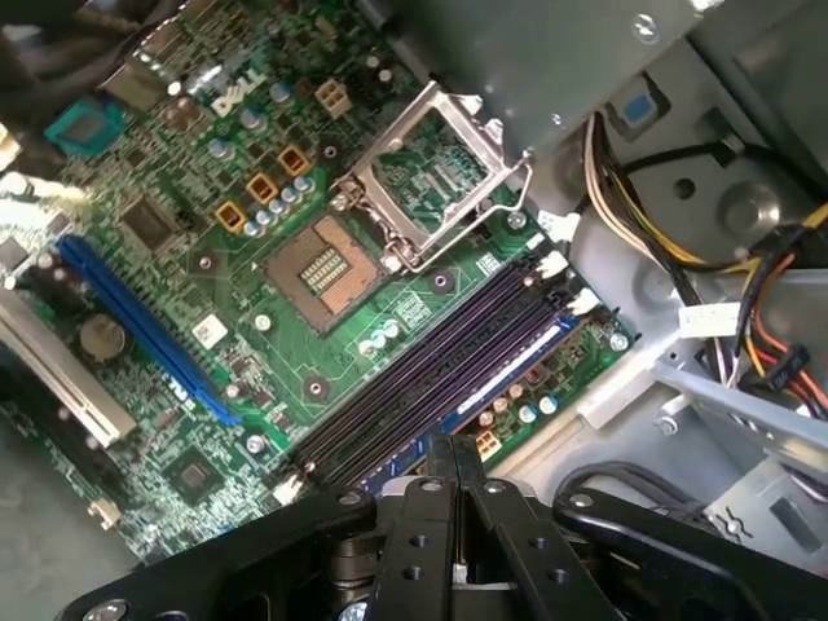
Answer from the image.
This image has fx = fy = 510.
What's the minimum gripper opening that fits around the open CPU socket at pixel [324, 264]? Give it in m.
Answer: 0.04 metres or so.
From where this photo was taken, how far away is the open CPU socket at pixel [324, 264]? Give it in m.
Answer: 0.23 metres, roughly.
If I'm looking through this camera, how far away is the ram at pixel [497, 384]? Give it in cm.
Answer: Roughly 20 centimetres.
